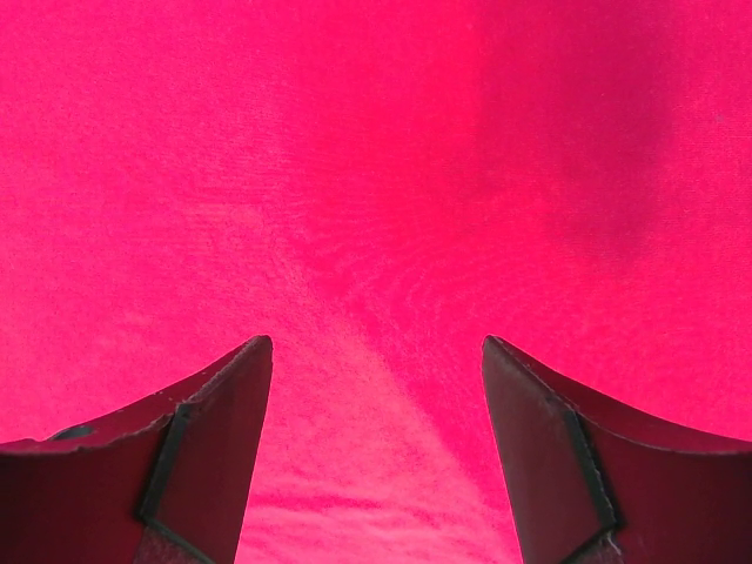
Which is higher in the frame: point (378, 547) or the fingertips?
the fingertips

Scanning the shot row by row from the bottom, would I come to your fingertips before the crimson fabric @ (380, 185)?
yes

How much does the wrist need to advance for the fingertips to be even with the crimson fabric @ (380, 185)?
0.071 meters

